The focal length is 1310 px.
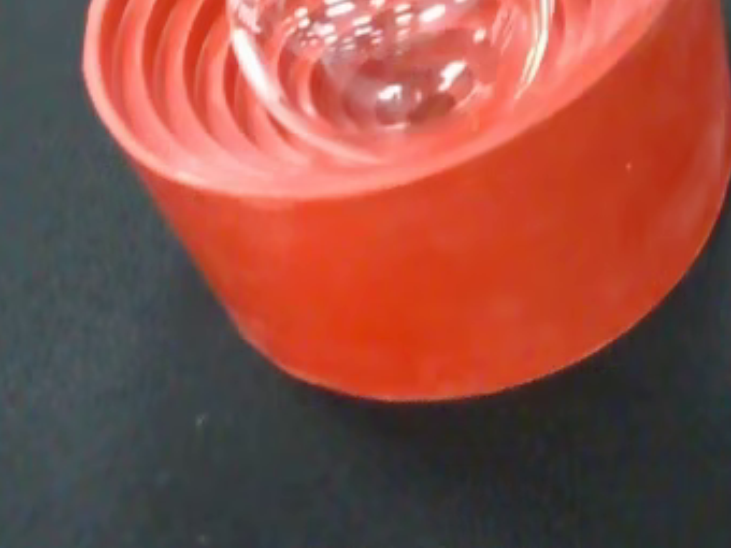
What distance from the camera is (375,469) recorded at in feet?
0.65

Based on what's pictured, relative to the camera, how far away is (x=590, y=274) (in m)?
0.19

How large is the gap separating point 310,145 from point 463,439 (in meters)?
0.05

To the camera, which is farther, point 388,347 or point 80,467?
point 80,467

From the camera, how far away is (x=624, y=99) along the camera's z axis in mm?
169

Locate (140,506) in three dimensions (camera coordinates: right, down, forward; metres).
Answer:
(-0.035, 0.037, 0.207)

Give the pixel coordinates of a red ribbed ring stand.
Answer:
(482, 239)

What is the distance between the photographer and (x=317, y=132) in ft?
0.65

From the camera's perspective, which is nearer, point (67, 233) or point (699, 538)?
point (699, 538)

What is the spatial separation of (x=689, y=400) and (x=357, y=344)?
4.7 cm

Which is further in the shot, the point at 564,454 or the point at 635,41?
the point at 564,454

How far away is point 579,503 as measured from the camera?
184mm

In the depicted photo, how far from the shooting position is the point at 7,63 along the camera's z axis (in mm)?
290

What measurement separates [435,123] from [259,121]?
30 mm

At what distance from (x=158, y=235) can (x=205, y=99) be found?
4.4 cm

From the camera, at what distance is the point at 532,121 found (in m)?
0.16

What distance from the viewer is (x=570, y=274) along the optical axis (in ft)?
0.60

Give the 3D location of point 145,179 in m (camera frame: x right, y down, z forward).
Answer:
(-0.032, -0.014, 0.188)
